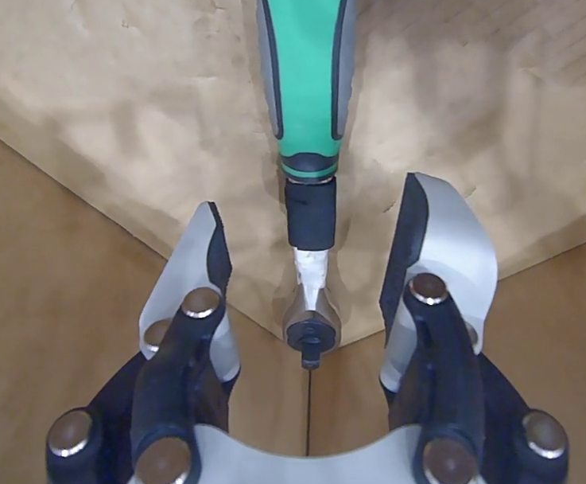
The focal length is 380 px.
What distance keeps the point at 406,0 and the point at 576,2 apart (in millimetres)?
58

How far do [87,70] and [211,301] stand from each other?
10.6 centimetres

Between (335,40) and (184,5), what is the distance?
56 millimetres

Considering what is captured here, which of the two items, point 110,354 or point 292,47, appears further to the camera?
point 110,354

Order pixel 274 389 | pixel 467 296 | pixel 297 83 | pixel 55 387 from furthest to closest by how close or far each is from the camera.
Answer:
pixel 274 389
pixel 55 387
pixel 297 83
pixel 467 296

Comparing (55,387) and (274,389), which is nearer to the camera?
(55,387)

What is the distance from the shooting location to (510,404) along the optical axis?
2.89 inches

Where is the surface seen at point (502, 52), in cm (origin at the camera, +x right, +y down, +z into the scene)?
(7.3, -6.5, 12.2)

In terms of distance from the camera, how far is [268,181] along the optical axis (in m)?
0.17

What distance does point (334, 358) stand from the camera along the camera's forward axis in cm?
24.7

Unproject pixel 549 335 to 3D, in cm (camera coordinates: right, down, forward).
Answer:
(11.2, 4.3, 16.8)

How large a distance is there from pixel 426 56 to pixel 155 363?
122 mm

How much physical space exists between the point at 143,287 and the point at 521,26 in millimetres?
189

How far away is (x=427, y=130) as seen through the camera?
14.5 centimetres

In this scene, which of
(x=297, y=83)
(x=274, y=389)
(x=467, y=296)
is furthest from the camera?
(x=274, y=389)

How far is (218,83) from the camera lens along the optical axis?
139 millimetres

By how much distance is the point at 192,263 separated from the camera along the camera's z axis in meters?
0.10

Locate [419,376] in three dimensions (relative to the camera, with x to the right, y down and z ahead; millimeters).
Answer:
(23, 25, 74)

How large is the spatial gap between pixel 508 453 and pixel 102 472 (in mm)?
67

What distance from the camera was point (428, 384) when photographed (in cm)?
7.1

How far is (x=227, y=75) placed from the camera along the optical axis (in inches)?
5.38

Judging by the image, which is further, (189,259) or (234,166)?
(234,166)

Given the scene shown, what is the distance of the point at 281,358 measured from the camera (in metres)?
0.24
